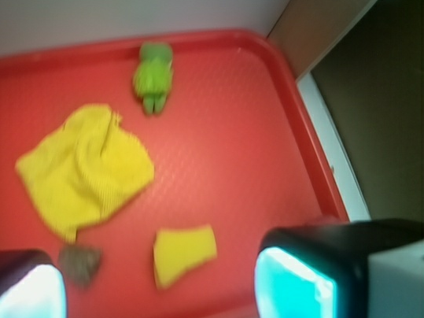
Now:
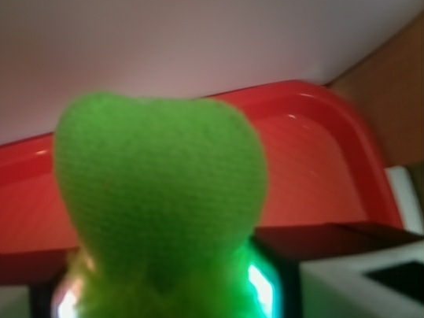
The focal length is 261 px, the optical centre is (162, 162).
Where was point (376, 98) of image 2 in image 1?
[288, 37]
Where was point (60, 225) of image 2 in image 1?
[104, 89]
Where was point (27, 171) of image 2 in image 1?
[90, 61]
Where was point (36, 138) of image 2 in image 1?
[97, 44]
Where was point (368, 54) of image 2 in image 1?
[282, 12]
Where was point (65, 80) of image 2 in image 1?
[120, 5]
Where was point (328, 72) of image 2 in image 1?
[262, 25]
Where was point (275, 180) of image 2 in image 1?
[227, 82]
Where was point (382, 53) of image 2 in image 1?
[288, 9]
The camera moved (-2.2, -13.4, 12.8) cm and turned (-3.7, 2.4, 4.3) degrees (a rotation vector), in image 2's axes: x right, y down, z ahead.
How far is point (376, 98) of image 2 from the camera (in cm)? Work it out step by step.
Match in image 1: (288, 37)
Lens distortion: too large to triangulate
Estimated depth: about 16.7 cm
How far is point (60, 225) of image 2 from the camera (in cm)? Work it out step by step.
Match in image 1: (104, 89)
Lens distortion: small
Without the rotation = (104, 89) rotated by (3.7, -2.4, -4.3) degrees = (85, 75)
Disparity in y = 75 - 225 = -150 px
Pixels from centre = 75 - 162 = -87 px
Depth = (focal length * move down - pixels from centre * move ahead) / disparity = (261 * (-13.4) - (-87) * 12.8) / (-150) = (-3497.4 - (-1113.6)) / (-150) = -2383.8 / (-150) = 15.9 cm
